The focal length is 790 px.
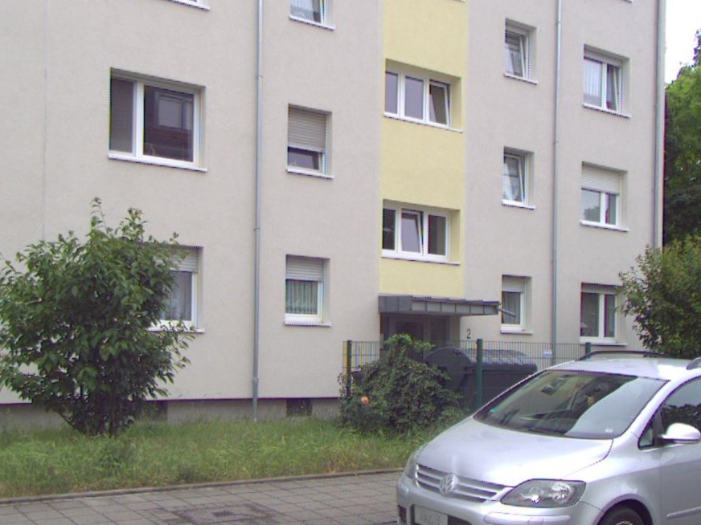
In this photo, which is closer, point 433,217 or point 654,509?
point 654,509

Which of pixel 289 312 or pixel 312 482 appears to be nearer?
pixel 312 482

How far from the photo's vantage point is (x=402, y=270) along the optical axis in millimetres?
16533

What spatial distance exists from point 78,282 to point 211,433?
263cm

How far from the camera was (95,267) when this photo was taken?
9.01 metres

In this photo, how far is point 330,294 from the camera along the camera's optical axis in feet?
50.6

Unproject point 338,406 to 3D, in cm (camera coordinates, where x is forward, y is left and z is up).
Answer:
(1262, 21, -221)

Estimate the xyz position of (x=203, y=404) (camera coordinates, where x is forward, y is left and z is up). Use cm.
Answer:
(1374, 261, -243)

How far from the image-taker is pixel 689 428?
579 centimetres

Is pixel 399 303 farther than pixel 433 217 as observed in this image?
No

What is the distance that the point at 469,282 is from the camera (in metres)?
17.6

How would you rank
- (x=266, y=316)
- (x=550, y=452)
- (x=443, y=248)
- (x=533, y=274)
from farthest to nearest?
(x=533, y=274), (x=443, y=248), (x=266, y=316), (x=550, y=452)

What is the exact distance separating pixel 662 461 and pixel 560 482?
95 cm

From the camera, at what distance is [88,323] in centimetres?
904

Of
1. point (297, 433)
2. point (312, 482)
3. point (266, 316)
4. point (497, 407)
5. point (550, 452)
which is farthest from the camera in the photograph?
point (266, 316)

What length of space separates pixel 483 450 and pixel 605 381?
7.24 feet

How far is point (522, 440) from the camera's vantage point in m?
5.74

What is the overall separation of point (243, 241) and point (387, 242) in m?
3.69

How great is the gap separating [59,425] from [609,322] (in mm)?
14861

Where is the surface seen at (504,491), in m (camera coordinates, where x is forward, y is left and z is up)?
(5.40, -1.04, -1.49)

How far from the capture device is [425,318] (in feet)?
58.4

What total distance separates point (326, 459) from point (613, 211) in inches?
564

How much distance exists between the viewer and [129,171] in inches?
514
